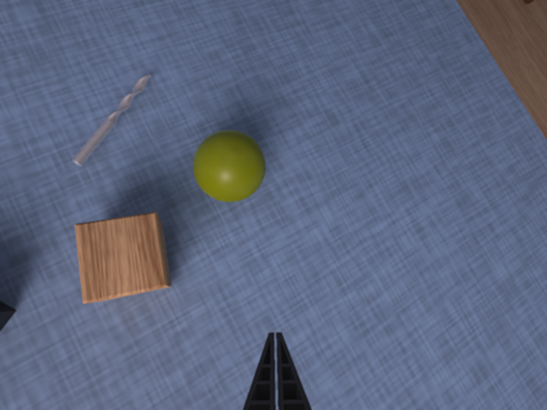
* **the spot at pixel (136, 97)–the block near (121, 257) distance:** 15.0cm
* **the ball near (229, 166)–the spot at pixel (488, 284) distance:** 27.5cm
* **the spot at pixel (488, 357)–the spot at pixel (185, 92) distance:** 36.5cm
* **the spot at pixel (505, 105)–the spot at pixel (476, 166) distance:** 9.2cm
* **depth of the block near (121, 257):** 22.3cm
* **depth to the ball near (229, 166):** 24.8cm
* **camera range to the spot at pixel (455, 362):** 31.1cm
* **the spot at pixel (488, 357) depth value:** 32.0cm
